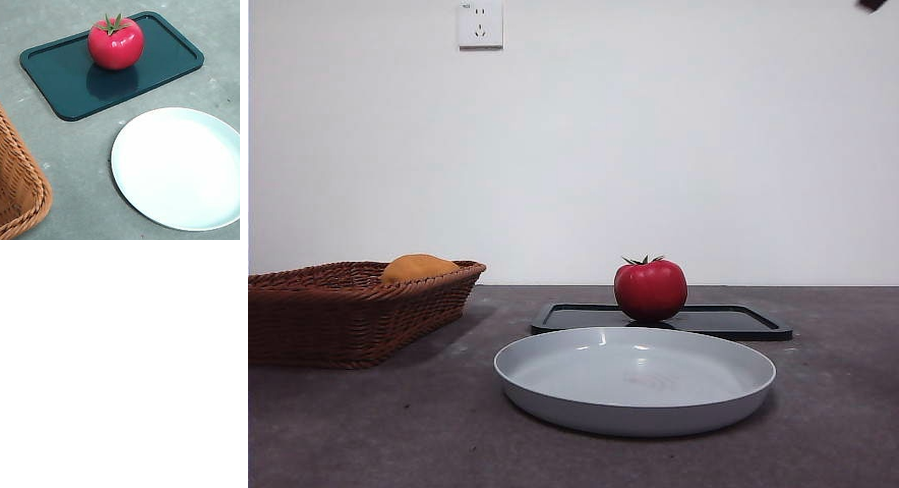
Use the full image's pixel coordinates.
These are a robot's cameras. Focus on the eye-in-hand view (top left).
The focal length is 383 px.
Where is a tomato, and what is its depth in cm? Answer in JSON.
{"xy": [116, 42], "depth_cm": 54.9}
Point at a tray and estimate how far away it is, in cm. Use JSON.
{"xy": [167, 57], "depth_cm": 62.7}
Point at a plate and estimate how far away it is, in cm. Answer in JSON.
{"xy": [186, 168], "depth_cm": 49.4}
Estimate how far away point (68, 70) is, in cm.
59.2
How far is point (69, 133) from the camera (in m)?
0.520
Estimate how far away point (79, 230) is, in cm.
43.5
